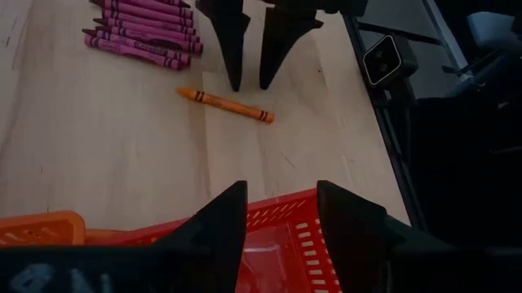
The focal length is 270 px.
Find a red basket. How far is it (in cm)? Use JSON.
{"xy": [287, 265], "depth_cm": 20.9}
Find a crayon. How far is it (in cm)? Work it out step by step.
Location: (198, 96)
Edge pixels: (176, 89), (273, 119)
Span in the image = √((273 − 176)² + (119 − 89)²) = 102 px
Real span ≈ 9.3 cm
Distance from the camera = focal length × real span / span in the image = 270 × 9.3 / 102 = 24.6 cm
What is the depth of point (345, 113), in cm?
29.6
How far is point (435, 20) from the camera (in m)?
2.222
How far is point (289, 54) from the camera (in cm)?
30.2
